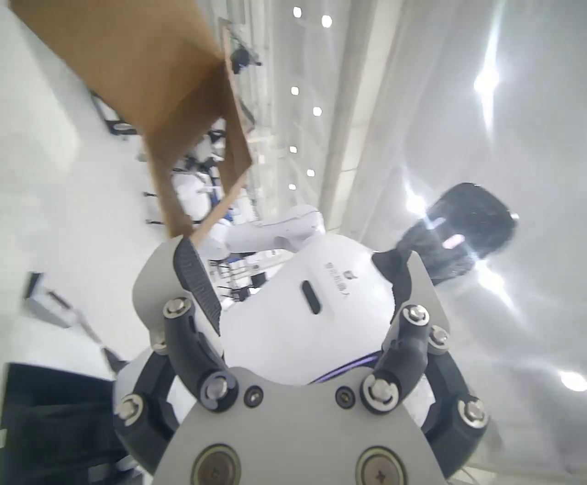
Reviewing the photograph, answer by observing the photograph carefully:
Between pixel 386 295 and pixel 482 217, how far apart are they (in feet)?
0.775

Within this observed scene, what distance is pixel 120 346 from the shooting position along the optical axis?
1.460 metres

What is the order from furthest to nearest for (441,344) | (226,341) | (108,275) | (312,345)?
1. (108,275)
2. (226,341)
3. (312,345)
4. (441,344)

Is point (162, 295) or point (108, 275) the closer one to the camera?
point (162, 295)

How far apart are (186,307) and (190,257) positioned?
3.1 centimetres

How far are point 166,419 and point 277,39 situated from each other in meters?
6.900

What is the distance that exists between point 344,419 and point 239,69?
297.8cm

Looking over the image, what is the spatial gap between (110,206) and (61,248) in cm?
74.6

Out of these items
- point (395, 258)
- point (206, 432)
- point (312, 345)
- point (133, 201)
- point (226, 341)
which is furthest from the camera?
point (133, 201)

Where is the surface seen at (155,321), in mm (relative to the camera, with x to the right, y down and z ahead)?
(-55, 30, 81)

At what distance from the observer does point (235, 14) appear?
14.780ft

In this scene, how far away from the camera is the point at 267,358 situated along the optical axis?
0.389 metres

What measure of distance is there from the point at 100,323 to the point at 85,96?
6.332 ft

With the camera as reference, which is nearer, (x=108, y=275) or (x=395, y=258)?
(x=395, y=258)

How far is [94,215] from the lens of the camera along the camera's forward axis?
5.118 ft

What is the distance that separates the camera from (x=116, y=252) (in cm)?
172.4

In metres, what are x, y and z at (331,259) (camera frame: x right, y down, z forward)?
(0.063, 0.033, 0.429)

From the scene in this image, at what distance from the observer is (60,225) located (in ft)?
3.955

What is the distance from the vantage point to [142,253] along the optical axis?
86.24 inches

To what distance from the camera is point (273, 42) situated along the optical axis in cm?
498.9

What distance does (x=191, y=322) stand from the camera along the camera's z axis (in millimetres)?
76

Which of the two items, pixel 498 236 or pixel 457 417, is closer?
pixel 457 417

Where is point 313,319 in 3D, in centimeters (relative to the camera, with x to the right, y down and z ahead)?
(2.5, 13.5, 38.1)
